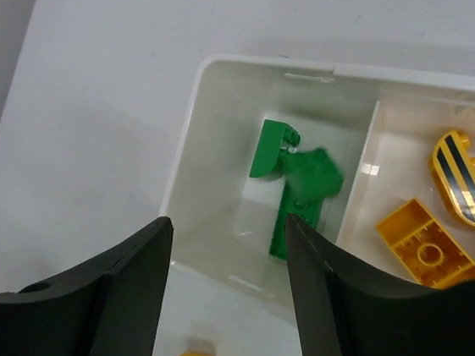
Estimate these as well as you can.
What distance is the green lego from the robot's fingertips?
It's 0.121 metres.
